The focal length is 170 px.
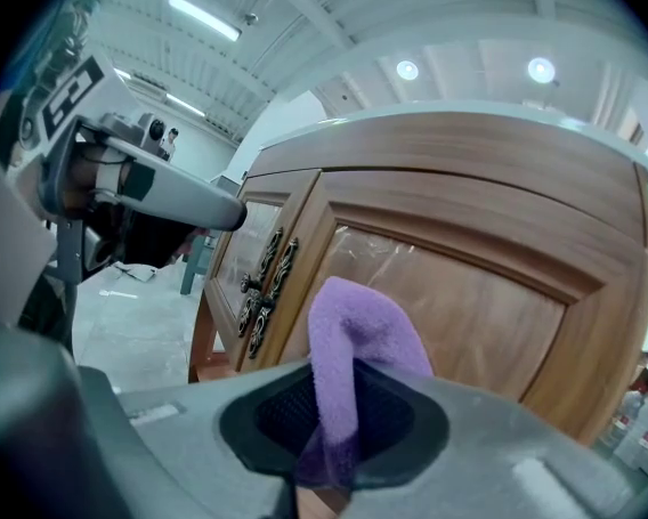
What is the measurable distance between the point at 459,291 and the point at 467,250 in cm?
2.4

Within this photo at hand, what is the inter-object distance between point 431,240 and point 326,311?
0.076 meters

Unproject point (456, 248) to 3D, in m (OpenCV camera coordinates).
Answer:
(0.076, -0.008, 0.082)

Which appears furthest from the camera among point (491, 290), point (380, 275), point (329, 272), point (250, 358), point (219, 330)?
point (219, 330)

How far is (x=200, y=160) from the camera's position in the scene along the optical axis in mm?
3982

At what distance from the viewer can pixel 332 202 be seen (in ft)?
0.522

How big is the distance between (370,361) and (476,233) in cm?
9.4

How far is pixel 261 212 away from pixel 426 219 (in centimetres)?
25.3

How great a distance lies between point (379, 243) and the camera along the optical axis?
0.122 m

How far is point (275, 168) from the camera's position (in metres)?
0.280

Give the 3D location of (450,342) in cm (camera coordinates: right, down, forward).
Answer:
(6.9, 4.5, 7.3)

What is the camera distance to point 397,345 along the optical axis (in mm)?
85

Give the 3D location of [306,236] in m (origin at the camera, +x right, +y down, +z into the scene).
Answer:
(-0.018, -0.023, 0.170)

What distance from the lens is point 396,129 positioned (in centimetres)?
13.5

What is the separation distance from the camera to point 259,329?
7.00 inches

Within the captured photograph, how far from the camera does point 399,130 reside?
0.131 meters

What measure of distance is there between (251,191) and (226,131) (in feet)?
19.508

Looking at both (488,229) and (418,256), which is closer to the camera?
(488,229)

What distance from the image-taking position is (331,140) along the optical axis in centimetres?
19.6

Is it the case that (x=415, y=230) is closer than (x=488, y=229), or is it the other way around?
(x=488, y=229)

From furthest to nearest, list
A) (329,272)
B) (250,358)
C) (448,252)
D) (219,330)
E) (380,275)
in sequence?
(219,330) → (250,358) → (329,272) → (380,275) → (448,252)

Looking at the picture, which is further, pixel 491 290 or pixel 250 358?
pixel 250 358

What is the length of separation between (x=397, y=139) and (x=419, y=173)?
5.1 centimetres
